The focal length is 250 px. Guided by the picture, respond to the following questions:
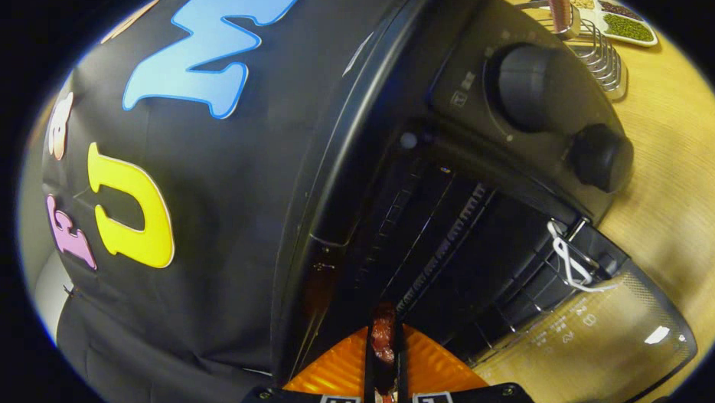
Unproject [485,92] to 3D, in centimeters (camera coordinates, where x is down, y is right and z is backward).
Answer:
(-4.0, 3.8, -6.2)

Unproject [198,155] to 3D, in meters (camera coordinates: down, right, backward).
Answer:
(-0.103, -0.294, -0.380)

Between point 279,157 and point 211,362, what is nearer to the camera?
point 279,157

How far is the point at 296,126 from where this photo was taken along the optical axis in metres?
0.383

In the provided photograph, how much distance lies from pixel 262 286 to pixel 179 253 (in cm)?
21.8

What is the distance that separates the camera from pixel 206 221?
42.7cm

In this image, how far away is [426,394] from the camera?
5.6 cm

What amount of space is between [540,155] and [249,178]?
0.428m

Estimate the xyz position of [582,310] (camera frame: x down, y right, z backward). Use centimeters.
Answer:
(8.5, 16.2, -10.4)

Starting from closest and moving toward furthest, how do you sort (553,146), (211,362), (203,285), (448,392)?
1. (448,392)
2. (553,146)
3. (203,285)
4. (211,362)

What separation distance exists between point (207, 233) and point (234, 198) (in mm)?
112

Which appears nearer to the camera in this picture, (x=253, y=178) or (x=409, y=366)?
(x=409, y=366)

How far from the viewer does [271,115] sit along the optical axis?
0.371 m

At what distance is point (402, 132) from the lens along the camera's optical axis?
6.7 cm

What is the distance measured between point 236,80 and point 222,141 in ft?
0.411

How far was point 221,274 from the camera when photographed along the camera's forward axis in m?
0.468

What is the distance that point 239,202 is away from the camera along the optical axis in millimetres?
427

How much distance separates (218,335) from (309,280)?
728mm

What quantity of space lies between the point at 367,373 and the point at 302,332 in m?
0.053

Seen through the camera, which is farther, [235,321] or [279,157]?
[235,321]

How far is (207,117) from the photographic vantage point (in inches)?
13.98

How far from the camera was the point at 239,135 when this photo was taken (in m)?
0.378

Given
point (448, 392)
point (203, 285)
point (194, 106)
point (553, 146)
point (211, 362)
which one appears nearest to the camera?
point (448, 392)
